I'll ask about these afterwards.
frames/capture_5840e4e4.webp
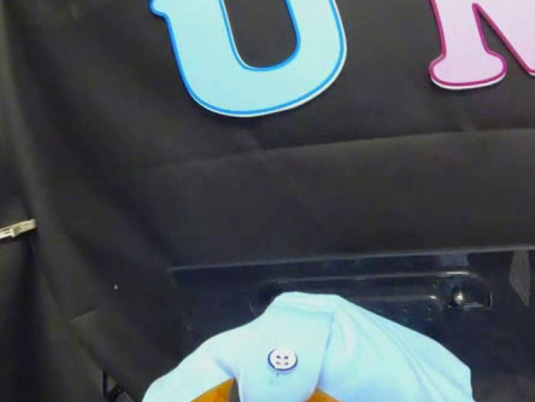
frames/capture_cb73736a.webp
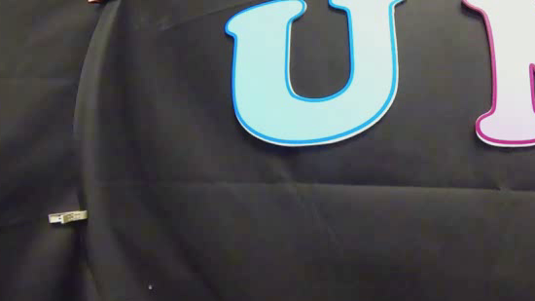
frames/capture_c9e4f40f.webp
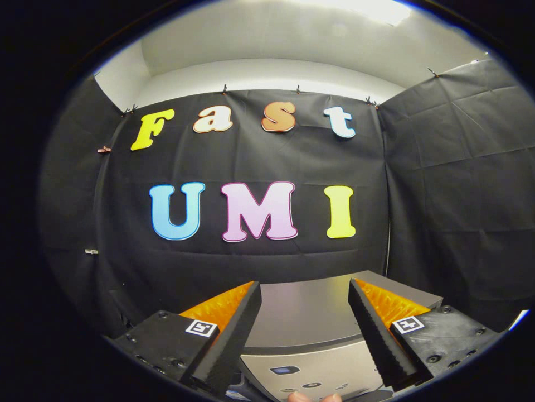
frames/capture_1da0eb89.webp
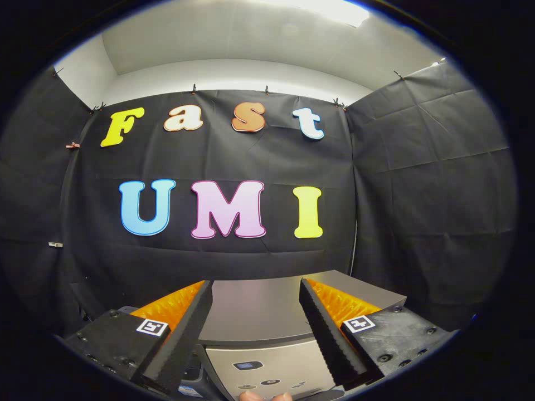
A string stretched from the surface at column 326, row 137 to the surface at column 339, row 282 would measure 95.7 cm.
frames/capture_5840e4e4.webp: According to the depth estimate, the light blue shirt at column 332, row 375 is 13.2 cm from the camera.
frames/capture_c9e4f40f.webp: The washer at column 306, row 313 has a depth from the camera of 28.3 cm.
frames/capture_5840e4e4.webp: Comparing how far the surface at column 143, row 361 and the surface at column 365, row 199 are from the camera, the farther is the surface at column 143, row 361.
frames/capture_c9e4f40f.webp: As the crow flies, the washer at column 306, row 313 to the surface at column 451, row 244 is 71.2 cm.
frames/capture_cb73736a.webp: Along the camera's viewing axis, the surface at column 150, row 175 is 70.8 cm out.
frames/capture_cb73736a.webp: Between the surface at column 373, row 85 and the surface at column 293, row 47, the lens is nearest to the surface at column 373, row 85.
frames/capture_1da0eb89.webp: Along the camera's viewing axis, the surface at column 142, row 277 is 69.1 cm out.
